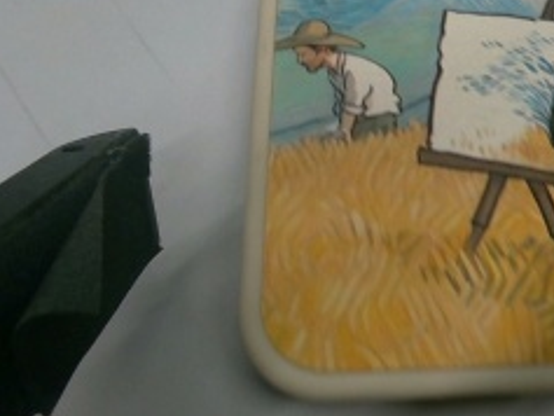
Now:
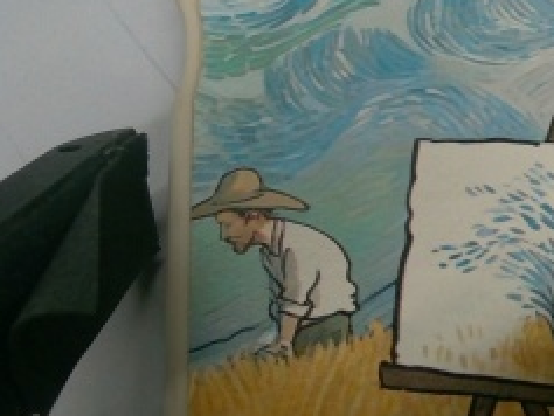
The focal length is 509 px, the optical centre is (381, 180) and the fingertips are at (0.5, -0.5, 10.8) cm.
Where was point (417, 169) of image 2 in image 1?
[445, 28]
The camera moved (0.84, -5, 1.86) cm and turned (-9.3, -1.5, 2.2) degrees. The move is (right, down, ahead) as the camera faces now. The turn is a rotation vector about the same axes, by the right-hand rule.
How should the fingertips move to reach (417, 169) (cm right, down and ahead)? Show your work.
In image 1: (445, 28)
Lens distortion: small
Without the rotation = (445, 28) rotated by (9.3, 1.5, -2.2) degrees = (455, -71)
Disparity in y = -71 − 169 = -240 px
Pixels from centre = -71 − 180 = -251 px
Depth = (focal length × move down − pixels from centre × move ahead) / disparity = (509 × (-5) − (-251) × 1.86) / (-240) = (-2545 − (-466.86)) / (-240) = -2078.14 / (-240) = 8.7 cm
Right of the camera = (x − centre x) × depth / focal length = (417 − 381) × 8.7 / 509 = 0.6 cm
Down from the camera = (y − centre y) × depth / focal length = (169 − 180) × 8.7 / 509 = -0.2 cm
From the fingertips = (right, down, depth) − fingertips = (0.6, -0.2, 8.7) − (0.5, -0.5, 10.8) = (0.1, 0.3, -2.1) cm
Is that point where the fingertips would close? yes
